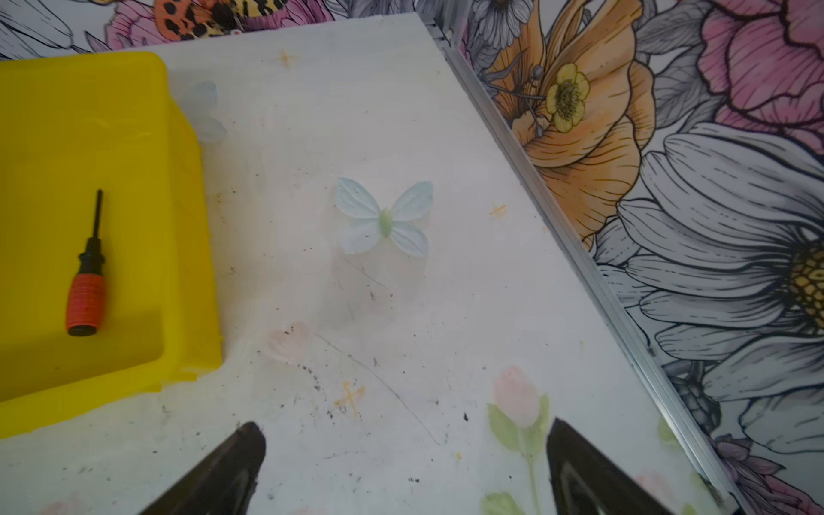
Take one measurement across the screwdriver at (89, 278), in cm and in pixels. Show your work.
Real span ≈ 12.1 cm
Edges: (81, 336), (102, 193)
Span in the image = √((102 - 81)² + (336 - 193)²) = 145 px
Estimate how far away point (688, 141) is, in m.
0.244
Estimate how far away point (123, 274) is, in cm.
23.5
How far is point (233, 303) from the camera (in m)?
0.241
